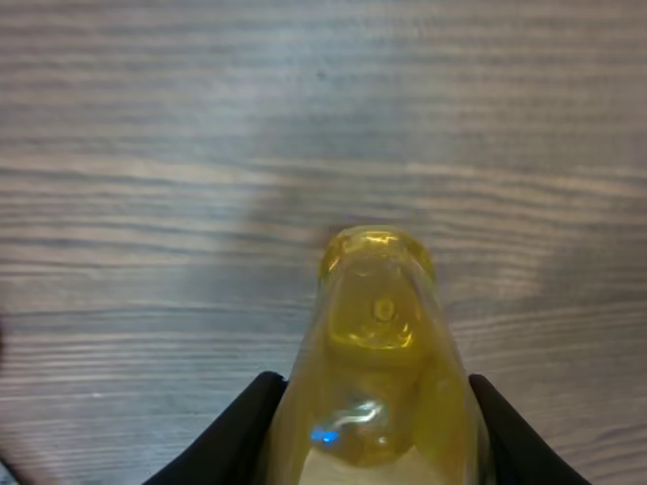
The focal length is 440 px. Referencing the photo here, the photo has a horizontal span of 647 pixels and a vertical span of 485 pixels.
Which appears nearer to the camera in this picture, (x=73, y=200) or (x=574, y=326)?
(x=73, y=200)

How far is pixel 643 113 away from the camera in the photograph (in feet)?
0.75

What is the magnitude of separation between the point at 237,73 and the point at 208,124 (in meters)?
0.03

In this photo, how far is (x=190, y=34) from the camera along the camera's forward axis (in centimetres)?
20.1

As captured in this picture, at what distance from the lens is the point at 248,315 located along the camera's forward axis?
0.744 ft

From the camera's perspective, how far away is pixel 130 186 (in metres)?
0.21

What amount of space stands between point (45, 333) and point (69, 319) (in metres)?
0.01

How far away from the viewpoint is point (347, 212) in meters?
0.22

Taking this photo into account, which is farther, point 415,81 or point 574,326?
point 574,326

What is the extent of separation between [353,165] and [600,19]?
6.03 inches

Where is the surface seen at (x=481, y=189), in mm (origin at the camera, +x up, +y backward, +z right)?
(28, -226, 85)

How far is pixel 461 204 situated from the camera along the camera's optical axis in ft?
0.74

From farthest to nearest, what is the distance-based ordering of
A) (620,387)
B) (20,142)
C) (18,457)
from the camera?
(620,387), (18,457), (20,142)

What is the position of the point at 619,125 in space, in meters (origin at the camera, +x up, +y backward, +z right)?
(0.065, -0.227, 0.165)

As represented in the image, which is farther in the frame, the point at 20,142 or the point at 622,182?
the point at 622,182

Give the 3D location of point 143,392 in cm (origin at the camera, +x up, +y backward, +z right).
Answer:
(-7.6, -22.9, -9.0)

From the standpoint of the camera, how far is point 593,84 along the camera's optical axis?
22.2cm

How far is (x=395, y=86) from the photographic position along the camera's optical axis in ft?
0.70

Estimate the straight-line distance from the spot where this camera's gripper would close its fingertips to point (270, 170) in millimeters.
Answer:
142

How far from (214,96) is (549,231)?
18.8cm

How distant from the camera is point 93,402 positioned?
227 millimetres

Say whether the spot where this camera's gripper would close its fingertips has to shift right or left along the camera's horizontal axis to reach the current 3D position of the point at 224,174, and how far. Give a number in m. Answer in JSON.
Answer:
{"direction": "left", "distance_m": 0.055}

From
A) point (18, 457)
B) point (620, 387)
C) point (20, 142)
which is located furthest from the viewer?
point (620, 387)

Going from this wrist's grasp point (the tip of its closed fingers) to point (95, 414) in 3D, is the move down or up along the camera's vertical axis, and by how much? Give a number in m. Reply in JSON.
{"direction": "down", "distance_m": 0.052}

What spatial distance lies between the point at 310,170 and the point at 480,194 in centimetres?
9.1

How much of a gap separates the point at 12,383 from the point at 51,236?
74 millimetres

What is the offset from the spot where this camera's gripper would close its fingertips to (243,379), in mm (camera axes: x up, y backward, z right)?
(-37, -138, -50)
